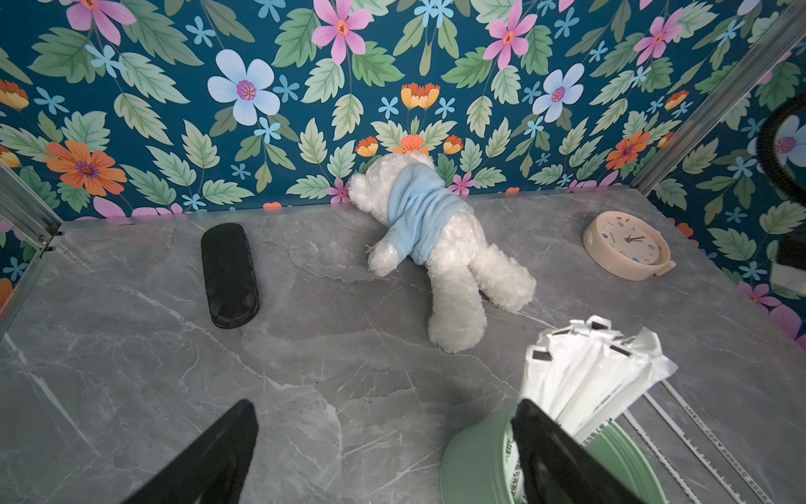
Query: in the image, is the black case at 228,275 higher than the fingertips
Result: Yes.
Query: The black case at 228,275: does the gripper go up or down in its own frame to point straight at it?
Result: It's down in the gripper's frame.
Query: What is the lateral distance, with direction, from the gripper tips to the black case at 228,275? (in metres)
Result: Close to 0.21 m to the left.
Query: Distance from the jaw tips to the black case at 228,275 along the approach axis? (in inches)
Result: About 10 in.
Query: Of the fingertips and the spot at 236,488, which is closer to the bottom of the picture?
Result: The spot at 236,488 is closer to the bottom edge than the fingertips.
